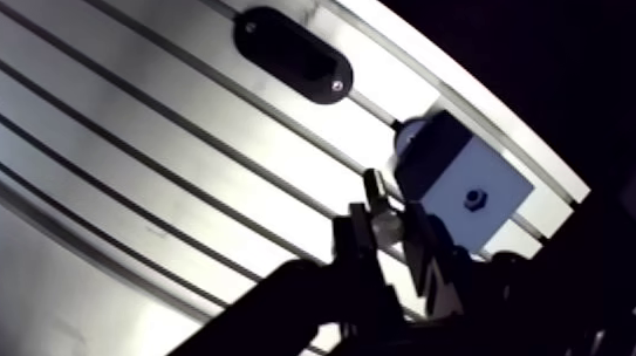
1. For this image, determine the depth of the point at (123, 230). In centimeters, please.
40.5 centimeters
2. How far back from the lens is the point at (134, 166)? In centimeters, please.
38.0 centimeters
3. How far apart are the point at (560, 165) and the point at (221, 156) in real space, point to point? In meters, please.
0.320 meters
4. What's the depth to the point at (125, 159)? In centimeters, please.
37.6 centimeters
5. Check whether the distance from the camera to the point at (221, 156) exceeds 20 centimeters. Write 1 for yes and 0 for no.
1
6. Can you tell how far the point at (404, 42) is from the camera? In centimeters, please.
34.5 centimeters
